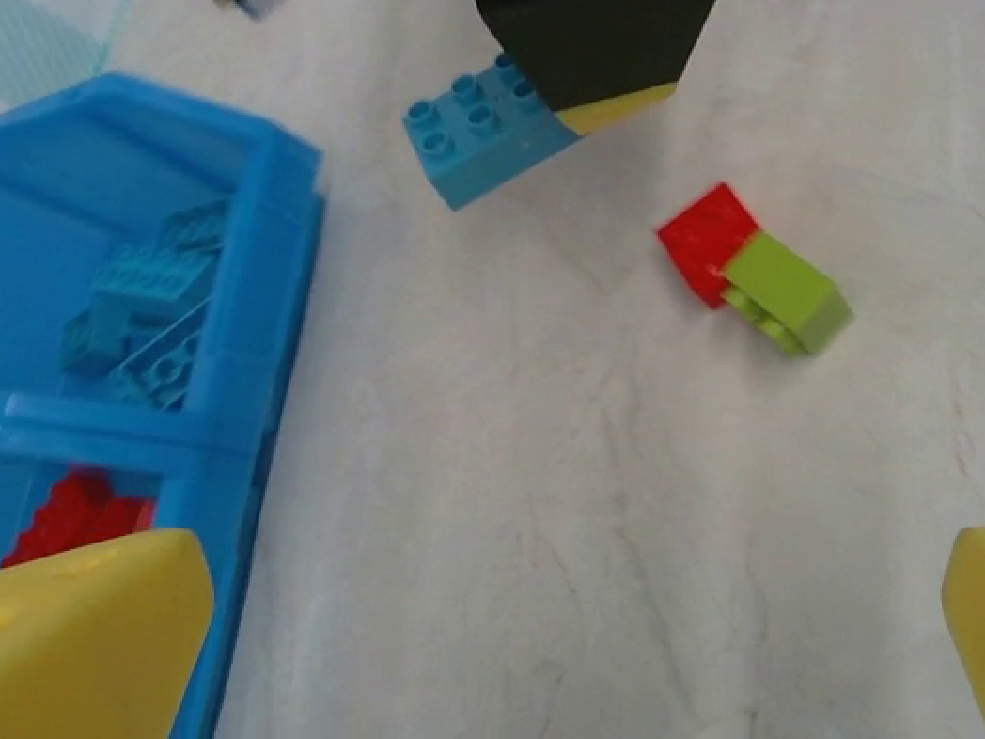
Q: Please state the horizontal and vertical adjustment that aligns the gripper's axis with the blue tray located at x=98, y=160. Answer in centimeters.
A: It's 24cm to the left and 3cm down.
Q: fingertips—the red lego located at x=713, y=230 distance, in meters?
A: Distance is 0.18m.
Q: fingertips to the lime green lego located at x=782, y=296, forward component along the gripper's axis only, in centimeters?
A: The lime green lego located at x=782, y=296: 13cm.
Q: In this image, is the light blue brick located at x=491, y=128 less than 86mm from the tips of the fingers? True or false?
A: false
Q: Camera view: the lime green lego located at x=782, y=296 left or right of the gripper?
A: From what I can see, right.
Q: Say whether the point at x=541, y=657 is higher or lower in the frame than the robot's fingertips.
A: The point at x=541, y=657 is lower in the frame.
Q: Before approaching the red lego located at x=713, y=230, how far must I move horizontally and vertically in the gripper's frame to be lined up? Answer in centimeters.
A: Shift 5cm to the right and 2cm down.
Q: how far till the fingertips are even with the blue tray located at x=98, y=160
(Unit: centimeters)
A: 30cm.
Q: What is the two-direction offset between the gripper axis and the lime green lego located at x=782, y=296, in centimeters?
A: Move 6cm to the right and 3cm down.
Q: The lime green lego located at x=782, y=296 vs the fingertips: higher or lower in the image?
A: The lime green lego located at x=782, y=296 is higher in the image.
